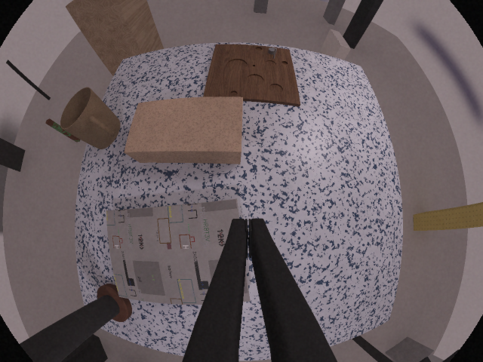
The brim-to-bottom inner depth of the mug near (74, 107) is 117 millimeters.
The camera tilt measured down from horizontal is 78°.
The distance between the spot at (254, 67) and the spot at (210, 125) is 223 millimeters.
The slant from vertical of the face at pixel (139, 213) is 90°.
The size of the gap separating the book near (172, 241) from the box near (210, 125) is 65 millimeters.
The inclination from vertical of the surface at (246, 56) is 89°.
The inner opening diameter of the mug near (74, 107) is 93 millimeters.
